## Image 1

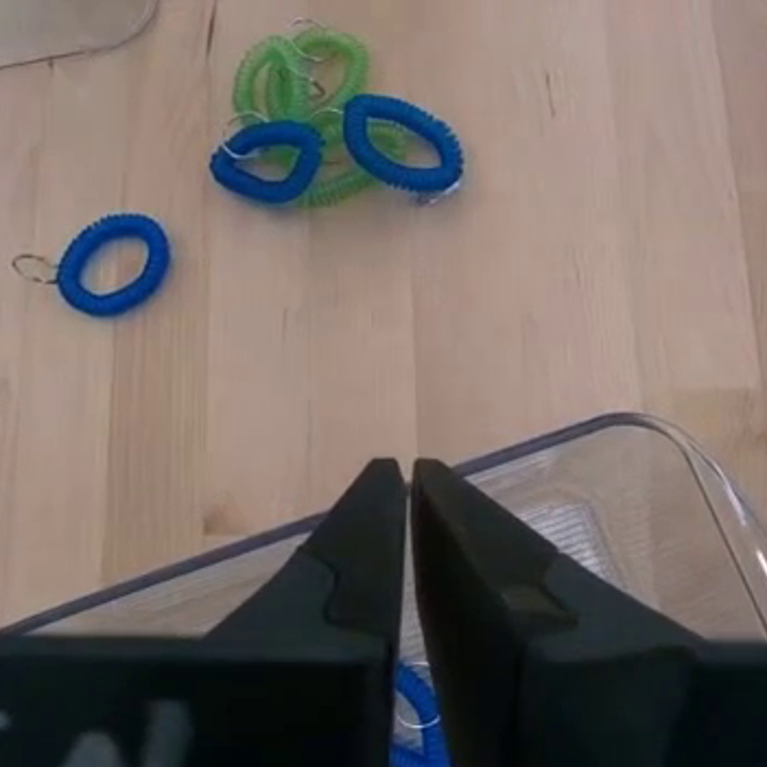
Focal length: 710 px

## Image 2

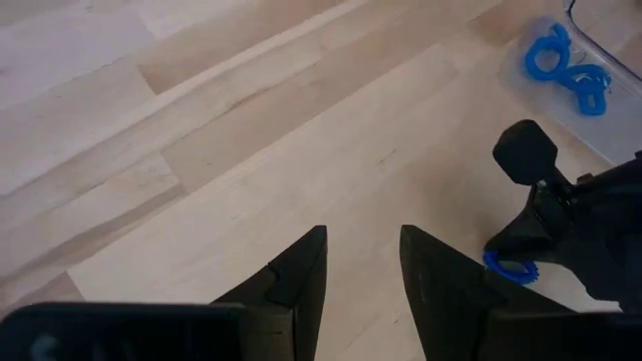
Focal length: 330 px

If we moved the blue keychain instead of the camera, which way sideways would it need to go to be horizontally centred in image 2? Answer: left
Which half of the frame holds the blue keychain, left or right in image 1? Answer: left
